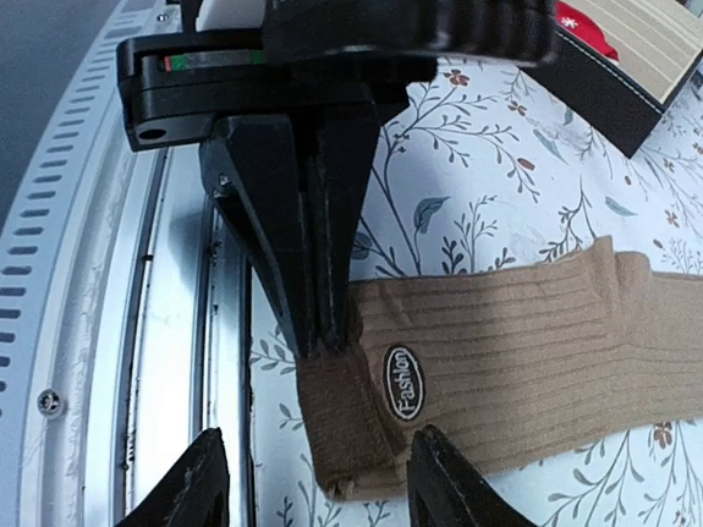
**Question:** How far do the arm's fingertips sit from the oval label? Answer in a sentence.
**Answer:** The gap from the gripper tips to the oval label is around 5.4 centimeters.

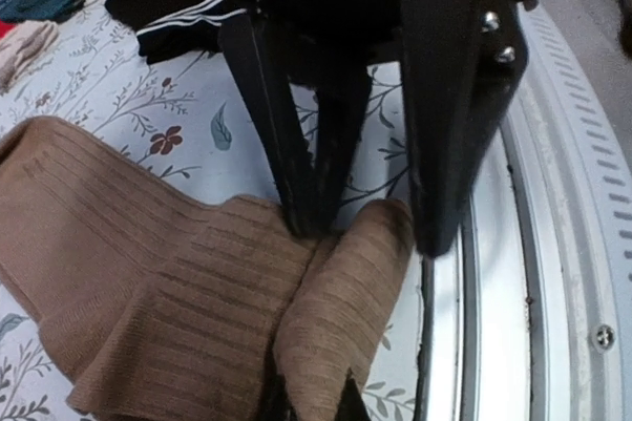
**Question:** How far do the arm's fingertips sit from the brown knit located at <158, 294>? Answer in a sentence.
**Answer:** The gap from the gripper tips to the brown knit is around 5.7 centimeters.

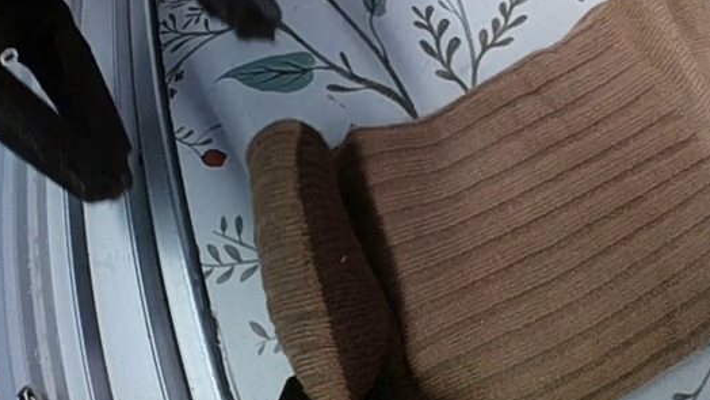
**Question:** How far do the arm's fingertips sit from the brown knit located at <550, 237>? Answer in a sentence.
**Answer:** The gap from the gripper tips to the brown knit located at <550, 237> is around 5.9 centimeters.

